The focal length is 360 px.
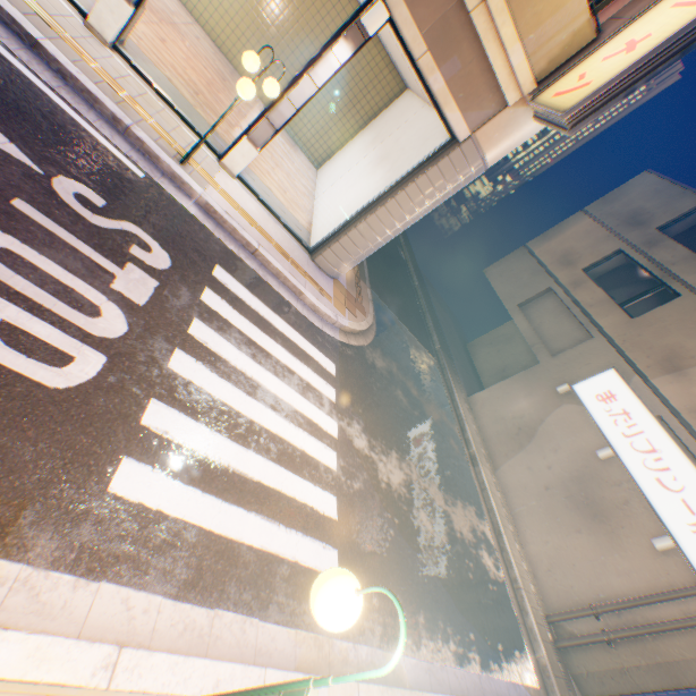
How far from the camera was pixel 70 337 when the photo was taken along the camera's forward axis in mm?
3583

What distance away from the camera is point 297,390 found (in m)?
6.28

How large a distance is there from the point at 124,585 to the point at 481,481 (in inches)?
440

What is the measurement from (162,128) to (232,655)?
7.91m

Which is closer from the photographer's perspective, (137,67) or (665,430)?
(137,67)

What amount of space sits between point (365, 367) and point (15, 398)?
276 inches

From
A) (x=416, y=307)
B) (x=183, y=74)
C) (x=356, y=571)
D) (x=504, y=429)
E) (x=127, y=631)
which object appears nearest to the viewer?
(x=127, y=631)

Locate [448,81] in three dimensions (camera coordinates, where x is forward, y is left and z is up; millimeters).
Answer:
(6927, -1926, 5128)

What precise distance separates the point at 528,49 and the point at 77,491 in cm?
924

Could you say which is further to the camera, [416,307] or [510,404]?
[416,307]

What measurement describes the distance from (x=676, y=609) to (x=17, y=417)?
13.4 metres

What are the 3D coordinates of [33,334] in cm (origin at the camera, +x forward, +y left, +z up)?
(332, 289, 12)

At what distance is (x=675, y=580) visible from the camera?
360 inches

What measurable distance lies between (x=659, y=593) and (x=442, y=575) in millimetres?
6186

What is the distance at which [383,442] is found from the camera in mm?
7936

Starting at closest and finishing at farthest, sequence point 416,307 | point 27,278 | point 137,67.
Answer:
point 27,278 < point 137,67 < point 416,307

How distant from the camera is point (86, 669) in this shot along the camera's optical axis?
7.82 feet

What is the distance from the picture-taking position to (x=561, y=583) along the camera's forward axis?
10488 mm

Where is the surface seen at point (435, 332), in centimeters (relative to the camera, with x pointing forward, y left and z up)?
(1804, -436, 77)

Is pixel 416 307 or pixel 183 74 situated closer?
pixel 183 74

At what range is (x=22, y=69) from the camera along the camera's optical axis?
4823mm

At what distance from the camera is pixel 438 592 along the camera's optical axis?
670cm

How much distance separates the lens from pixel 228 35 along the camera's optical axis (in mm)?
11952
